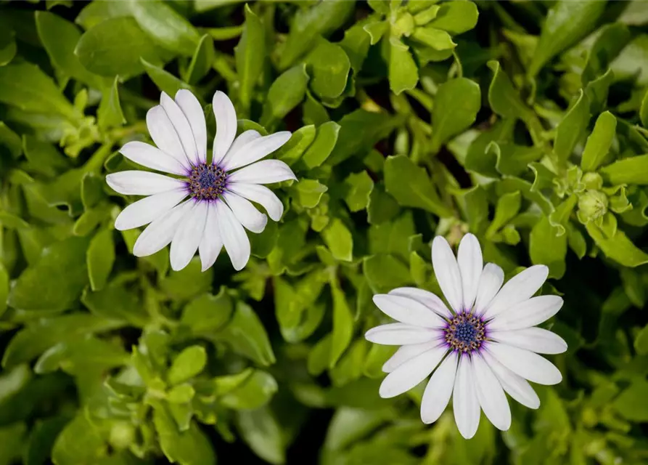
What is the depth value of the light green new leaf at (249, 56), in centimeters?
Roughly 31.1 centimeters
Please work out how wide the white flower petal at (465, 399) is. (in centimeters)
Roughly 0.7 centimeters
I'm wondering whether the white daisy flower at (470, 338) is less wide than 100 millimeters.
Yes
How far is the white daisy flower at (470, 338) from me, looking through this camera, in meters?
Roughly 0.292 meters
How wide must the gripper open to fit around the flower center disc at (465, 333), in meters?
Roughly 0.011 meters
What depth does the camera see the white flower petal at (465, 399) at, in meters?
Roughly 0.287 meters
